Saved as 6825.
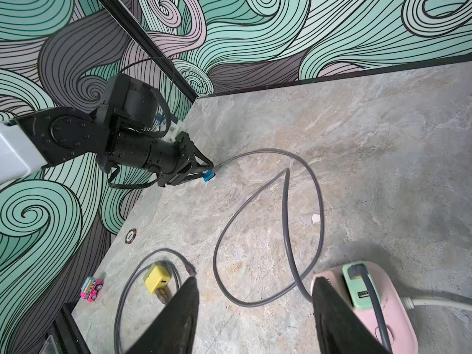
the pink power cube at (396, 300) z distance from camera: 21 centimeters.
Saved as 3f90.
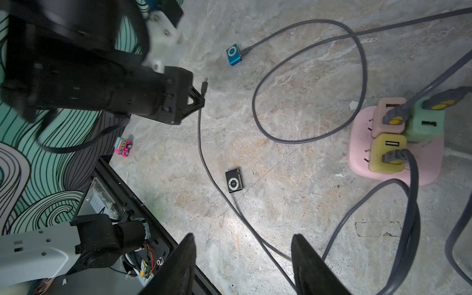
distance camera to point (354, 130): 25 centimeters.
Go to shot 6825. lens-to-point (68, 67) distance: 53 centimeters.
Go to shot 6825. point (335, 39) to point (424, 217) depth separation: 17 centimeters.
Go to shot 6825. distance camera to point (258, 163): 46 centimeters.
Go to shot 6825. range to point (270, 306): 30 centimeters.
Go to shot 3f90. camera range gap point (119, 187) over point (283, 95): 17 centimeters.
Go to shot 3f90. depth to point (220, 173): 37 centimeters.
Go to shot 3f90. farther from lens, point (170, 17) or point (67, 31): Point (170, 17).
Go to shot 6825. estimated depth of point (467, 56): 32 centimeters.
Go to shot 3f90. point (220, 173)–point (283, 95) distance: 20 centimeters.
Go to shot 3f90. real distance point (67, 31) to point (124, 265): 49 centimeters.
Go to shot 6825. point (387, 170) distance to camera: 30 centimeters.
